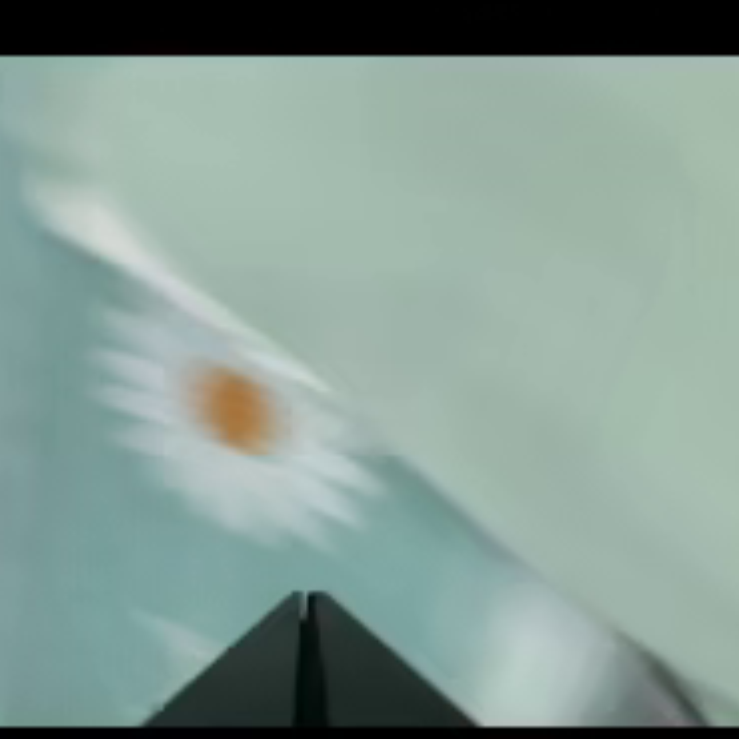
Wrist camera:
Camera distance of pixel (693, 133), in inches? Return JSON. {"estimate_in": 13.5}
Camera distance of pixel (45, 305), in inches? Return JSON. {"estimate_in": 17.7}
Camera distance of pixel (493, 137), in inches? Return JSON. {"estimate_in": 14.3}
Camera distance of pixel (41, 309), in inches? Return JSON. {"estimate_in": 17.8}
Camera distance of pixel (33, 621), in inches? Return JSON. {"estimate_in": 20.2}
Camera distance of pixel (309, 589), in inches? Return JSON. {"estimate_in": 17.7}
